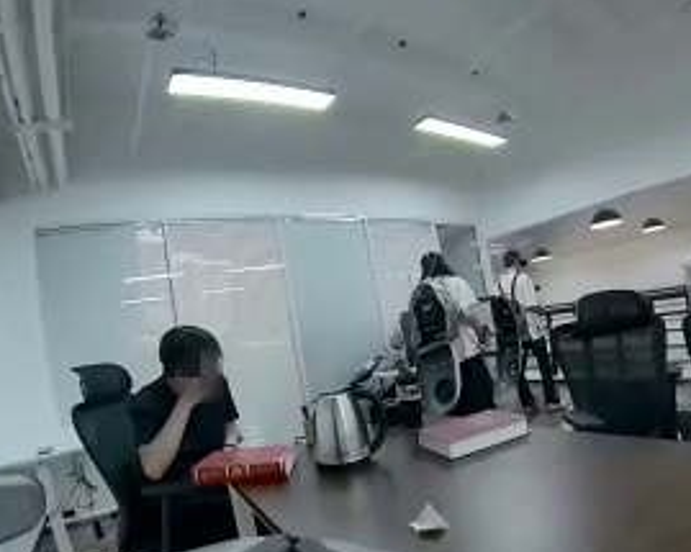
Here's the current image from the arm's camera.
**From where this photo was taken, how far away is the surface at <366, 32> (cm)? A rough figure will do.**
About 346 centimetres.

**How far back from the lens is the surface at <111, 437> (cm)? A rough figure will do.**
About 121 centimetres.

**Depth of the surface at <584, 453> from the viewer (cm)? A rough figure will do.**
About 78 centimetres.

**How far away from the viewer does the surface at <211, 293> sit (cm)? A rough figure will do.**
About 332 centimetres.

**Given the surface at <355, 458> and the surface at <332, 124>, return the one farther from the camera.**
The surface at <332, 124>.

